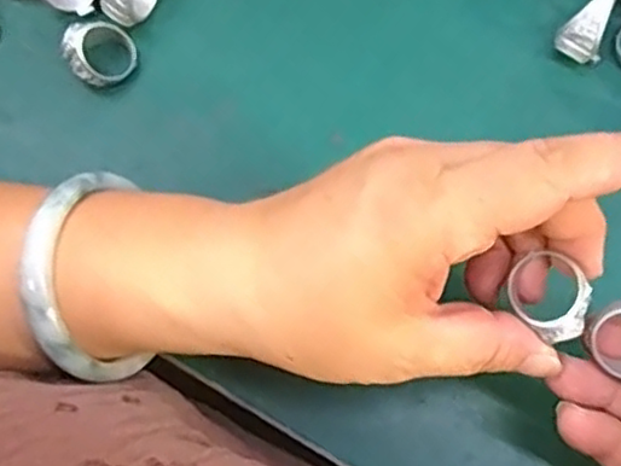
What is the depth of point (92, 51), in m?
0.307
